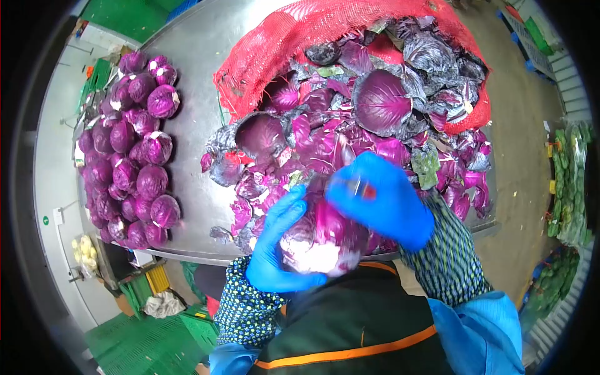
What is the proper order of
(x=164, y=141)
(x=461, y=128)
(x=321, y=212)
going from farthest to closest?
1. (x=164, y=141)
2. (x=461, y=128)
3. (x=321, y=212)

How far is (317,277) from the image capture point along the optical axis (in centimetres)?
20.4

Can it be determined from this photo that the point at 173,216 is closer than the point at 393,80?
No

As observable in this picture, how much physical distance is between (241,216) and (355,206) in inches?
15.07

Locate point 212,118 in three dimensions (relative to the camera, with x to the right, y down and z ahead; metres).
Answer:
(-0.289, -0.203, 0.507)

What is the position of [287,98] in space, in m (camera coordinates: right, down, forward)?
(-0.052, -0.224, 0.455)

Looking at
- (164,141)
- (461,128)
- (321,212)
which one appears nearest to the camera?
(321,212)

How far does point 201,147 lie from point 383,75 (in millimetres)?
528

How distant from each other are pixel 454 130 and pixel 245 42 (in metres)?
0.543

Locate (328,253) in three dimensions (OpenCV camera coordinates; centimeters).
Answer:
(2.2, 7.2, 19.2)

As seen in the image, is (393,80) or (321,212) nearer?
(321,212)

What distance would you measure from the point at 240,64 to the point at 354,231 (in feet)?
1.426

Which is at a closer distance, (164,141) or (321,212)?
(321,212)

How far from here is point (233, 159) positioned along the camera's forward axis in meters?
0.453

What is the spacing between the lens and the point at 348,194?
194 mm

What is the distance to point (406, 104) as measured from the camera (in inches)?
12.32

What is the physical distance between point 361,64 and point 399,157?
273 mm

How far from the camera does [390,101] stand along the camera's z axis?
350 millimetres

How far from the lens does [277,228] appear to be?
20.5cm

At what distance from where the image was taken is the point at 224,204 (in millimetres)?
508

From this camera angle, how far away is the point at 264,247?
0.710ft

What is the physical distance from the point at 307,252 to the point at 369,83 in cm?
34.3

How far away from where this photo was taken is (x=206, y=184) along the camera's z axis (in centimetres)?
51.7
